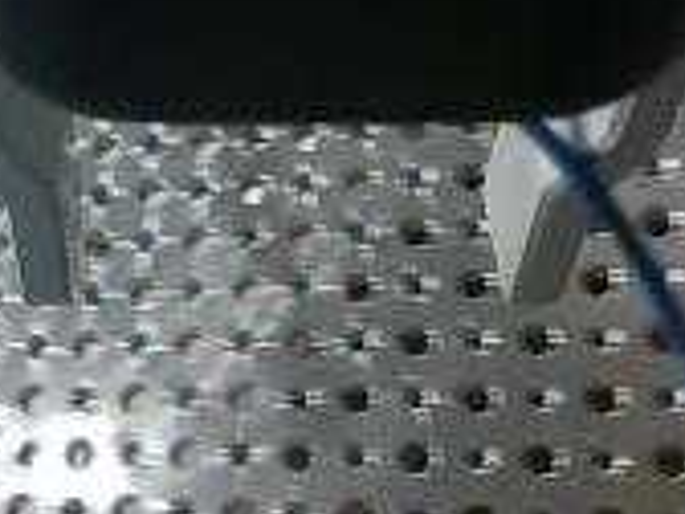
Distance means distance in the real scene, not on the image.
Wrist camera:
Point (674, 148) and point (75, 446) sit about 6.5 inches from each other.
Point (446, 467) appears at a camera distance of 11.7 inches.
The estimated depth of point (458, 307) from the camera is 12.1 inches.
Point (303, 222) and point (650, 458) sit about 3.9 inches from each other.
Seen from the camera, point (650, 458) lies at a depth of 11.5 inches.
